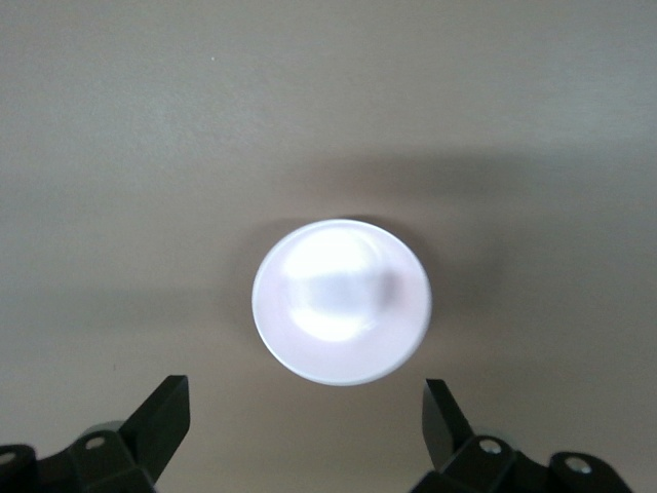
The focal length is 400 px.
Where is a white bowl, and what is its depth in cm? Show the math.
Location: (341, 300)
Opposite edges: (253, 302), (430, 302)
Span in pixels = 430 − 253 = 177 px
Physical span ≈ 12.2 cm
Depth = focal length × physical span / span in pixels = 400 × 12.2 / 177 = 27.6 cm
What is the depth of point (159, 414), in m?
0.12
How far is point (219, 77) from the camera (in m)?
0.27
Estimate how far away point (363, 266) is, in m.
0.30
